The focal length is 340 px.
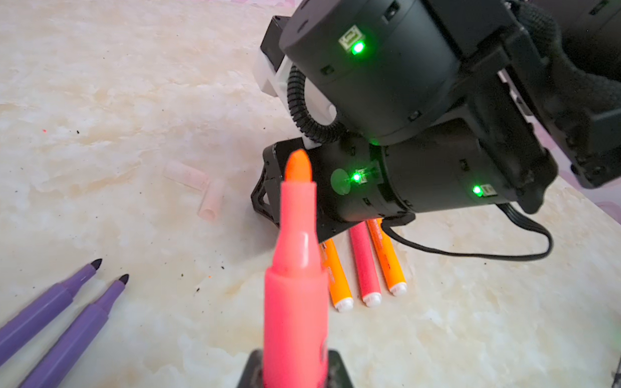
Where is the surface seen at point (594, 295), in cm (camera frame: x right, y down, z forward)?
(32.5, 10.8, 41.1)

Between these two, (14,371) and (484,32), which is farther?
(14,371)

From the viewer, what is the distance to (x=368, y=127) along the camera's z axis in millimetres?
143

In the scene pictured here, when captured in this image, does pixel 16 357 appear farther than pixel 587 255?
No

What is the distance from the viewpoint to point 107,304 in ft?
0.664

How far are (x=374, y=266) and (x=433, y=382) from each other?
0.090 metres

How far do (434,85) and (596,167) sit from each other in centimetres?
6.5

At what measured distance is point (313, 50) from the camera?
0.120 m

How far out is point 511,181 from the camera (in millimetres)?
152

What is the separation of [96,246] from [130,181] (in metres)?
0.062

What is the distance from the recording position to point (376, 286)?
0.286m

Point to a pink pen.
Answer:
(295,294)

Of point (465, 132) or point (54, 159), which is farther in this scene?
point (54, 159)

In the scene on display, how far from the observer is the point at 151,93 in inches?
13.96

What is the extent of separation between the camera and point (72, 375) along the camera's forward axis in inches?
7.20

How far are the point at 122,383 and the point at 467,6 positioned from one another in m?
0.238

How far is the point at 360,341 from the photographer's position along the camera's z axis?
0.858 feet

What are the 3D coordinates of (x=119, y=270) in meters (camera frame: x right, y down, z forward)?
(-0.131, 0.049, 0.227)
